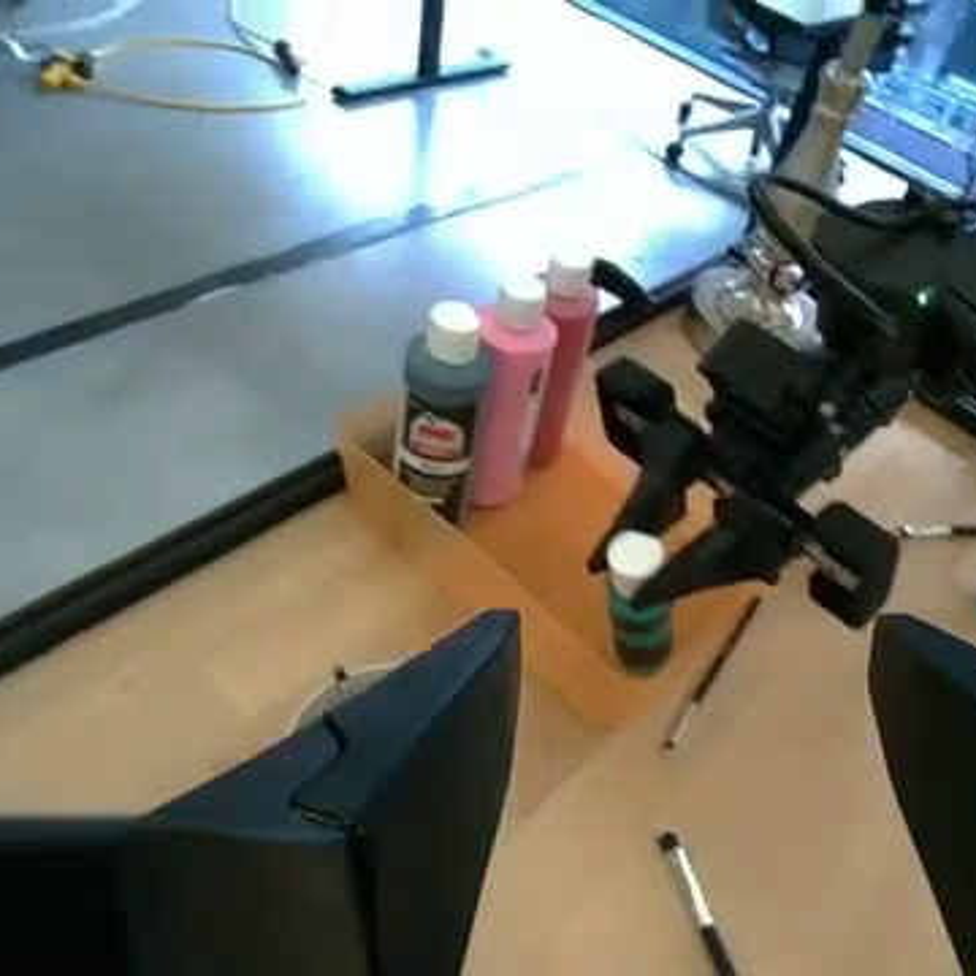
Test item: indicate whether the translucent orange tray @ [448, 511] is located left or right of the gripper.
Left
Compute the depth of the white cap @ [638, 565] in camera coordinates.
42.2 cm
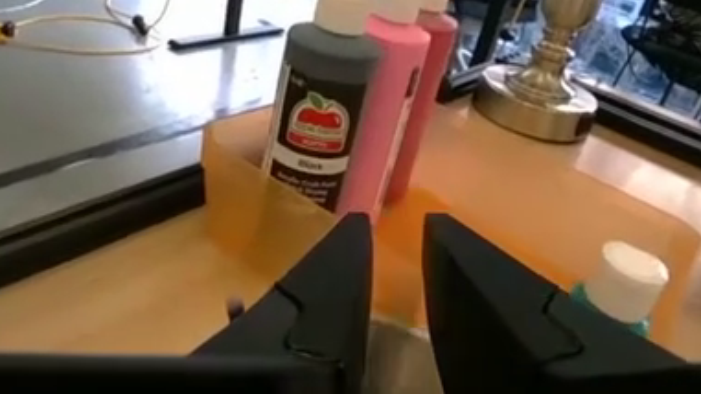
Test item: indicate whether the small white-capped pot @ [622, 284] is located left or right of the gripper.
Right
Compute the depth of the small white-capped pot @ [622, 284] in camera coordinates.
23.5 cm
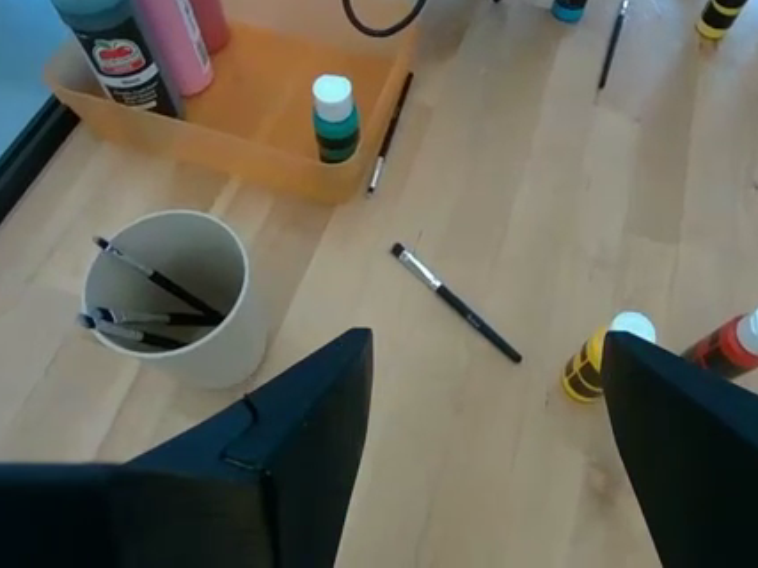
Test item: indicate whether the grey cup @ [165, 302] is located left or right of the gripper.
Left
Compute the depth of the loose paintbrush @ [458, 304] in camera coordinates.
43.6 cm
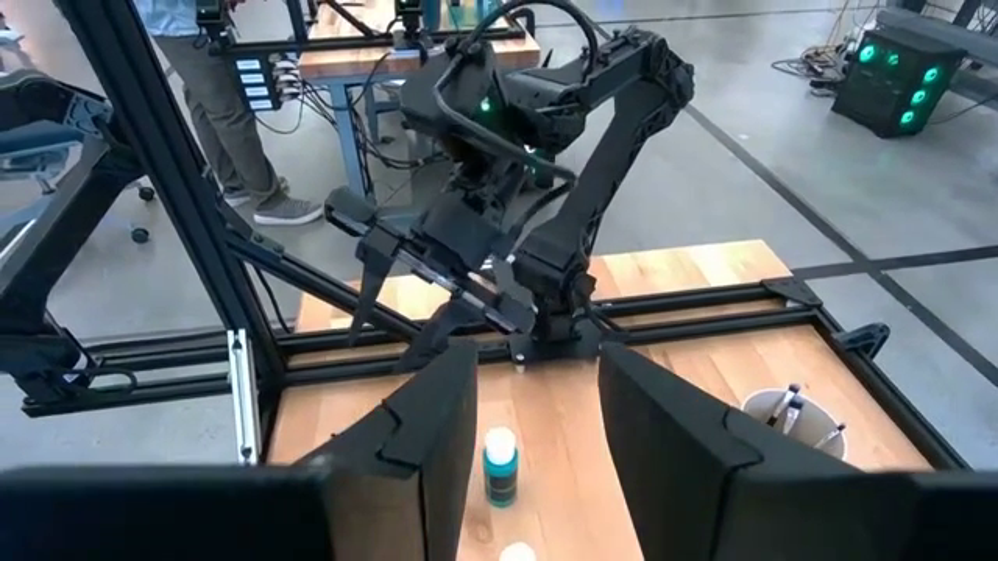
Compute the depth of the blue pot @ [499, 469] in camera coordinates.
46.9 cm
